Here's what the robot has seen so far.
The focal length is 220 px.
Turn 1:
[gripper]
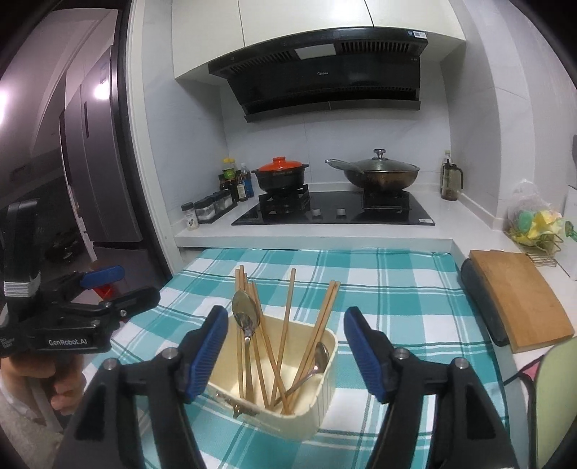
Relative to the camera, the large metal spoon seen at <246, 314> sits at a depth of 28 cm.
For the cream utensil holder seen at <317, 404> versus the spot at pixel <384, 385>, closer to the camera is the spot at pixel <384, 385>.
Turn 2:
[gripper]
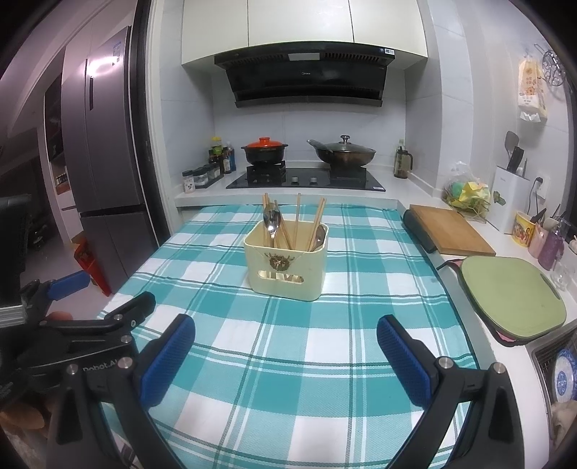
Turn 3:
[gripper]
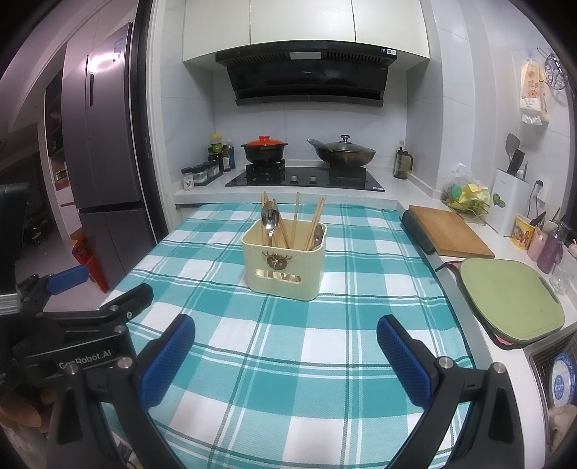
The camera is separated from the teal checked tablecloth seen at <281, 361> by 33 cm.
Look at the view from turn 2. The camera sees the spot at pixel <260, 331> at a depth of 39 cm.
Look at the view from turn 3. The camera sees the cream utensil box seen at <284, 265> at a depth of 41 cm.
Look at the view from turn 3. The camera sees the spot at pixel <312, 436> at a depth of 22 cm.
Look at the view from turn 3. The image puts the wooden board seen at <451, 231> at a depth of 53 cm.
